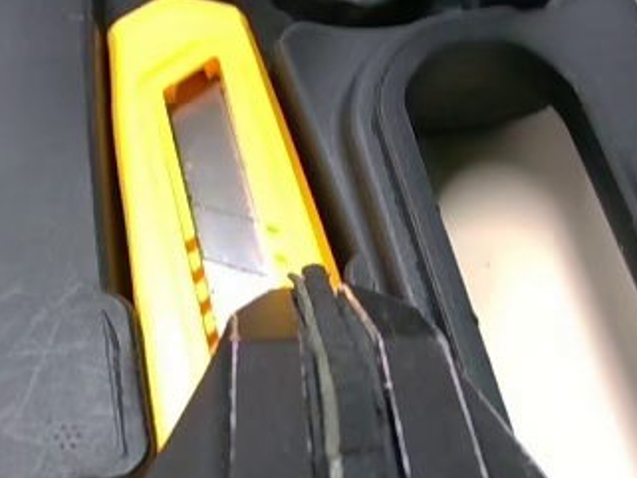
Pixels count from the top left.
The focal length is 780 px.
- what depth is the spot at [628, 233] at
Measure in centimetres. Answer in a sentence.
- Along the camera's viewing axis, the spot at [628, 233] is 11 cm out.
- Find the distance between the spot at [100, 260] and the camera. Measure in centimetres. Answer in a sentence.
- The spot at [100, 260] sits 10 cm from the camera.
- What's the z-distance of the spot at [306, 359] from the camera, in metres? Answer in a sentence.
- Looking through the camera, the spot at [306, 359] is about 0.07 m away.
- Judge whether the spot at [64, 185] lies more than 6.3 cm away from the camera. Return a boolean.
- true
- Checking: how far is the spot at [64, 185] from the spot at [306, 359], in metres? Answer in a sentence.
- distance from the spot at [64, 185] to the spot at [306, 359] is roughly 0.05 m
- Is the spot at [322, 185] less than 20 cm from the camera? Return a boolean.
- true
